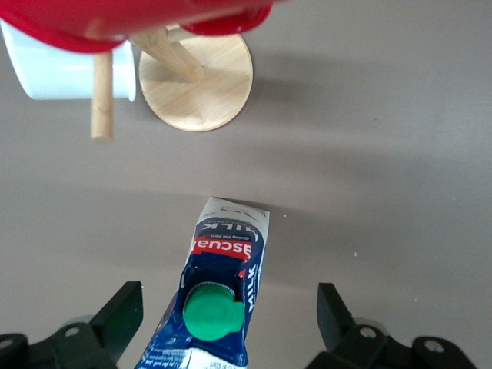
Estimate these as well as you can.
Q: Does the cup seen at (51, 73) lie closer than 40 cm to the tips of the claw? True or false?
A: True.
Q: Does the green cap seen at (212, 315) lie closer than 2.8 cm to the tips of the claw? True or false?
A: True.
